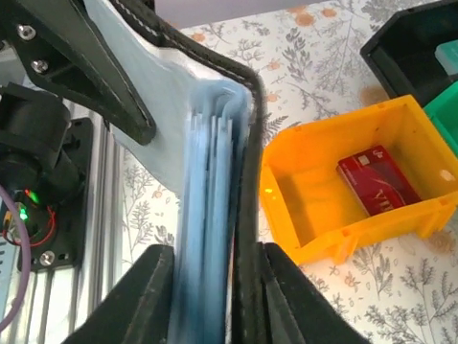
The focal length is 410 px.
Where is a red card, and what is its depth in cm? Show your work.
Position in the image: (371, 172)
Edges: (357, 196), (398, 168)
Apparent size = sqrt((398 - 357)**2 + (196 - 168)**2) = 50 px
True size ~ 5.4 cm
Depth = focal length * true size / apparent size = 410 * 5.4 / 50 = 44.3 cm
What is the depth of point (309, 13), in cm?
63.1
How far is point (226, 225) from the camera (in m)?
0.08
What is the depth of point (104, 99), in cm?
14.8
